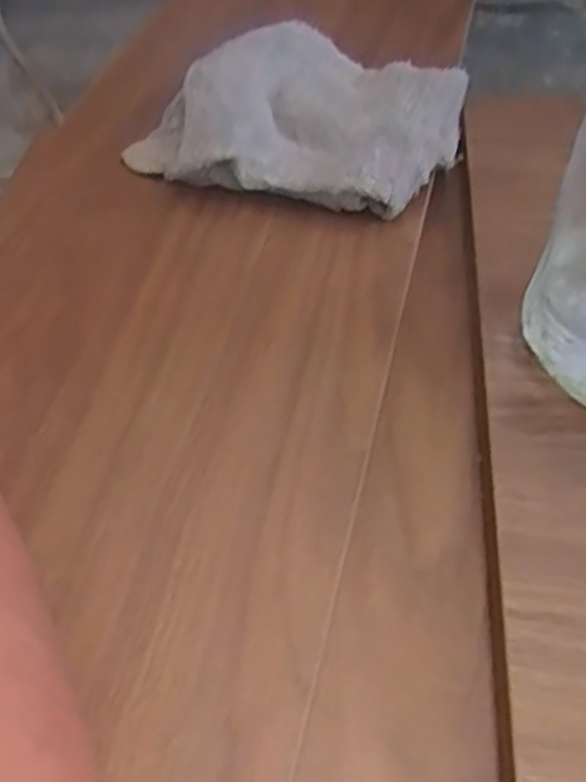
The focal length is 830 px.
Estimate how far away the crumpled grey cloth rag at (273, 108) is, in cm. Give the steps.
Opposite edges: (175, 95), (458, 144)
True size ≈ 16.4 cm
Size in the image = √((458 - 175)² + (144 - 95)²) = 287 px
Distance from the camera = focal length · true size / size in the image = 830 · 16.4 / 287 = 47.4 cm
